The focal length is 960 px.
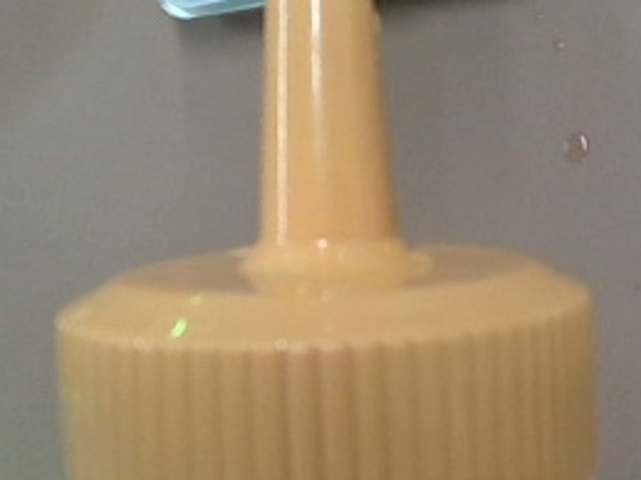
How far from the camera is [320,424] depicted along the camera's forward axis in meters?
0.068

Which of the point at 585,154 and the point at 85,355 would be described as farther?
the point at 585,154

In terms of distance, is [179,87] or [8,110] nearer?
[179,87]

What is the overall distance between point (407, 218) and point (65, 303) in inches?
8.39

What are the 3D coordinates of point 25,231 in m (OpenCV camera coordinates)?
(-0.165, -0.004, 0.574)

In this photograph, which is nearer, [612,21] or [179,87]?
[612,21]

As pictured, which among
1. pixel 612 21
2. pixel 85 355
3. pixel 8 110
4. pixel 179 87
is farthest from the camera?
pixel 8 110

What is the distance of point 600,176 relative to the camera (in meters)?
0.423

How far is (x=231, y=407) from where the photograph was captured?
6.8cm

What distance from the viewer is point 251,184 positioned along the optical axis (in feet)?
1.658

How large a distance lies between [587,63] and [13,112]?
329 millimetres

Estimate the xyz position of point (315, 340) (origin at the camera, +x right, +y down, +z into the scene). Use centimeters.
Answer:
(0.0, 0.7, 6.9)

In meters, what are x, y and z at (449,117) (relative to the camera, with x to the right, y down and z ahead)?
(0.062, -0.058, 0.455)

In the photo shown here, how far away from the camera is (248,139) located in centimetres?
50.6

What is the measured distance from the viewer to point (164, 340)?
7.2 centimetres

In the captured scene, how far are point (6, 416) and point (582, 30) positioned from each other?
0.393m

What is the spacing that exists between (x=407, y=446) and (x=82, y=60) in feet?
1.687

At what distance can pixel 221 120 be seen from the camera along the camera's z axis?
513 millimetres

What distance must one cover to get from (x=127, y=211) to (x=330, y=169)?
0.466 metres

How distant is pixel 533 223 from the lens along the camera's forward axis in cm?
43.6

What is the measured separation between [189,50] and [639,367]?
0.282m

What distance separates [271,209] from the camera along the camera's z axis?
0.087 m

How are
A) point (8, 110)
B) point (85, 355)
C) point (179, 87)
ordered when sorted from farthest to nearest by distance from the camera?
point (8, 110) > point (179, 87) > point (85, 355)
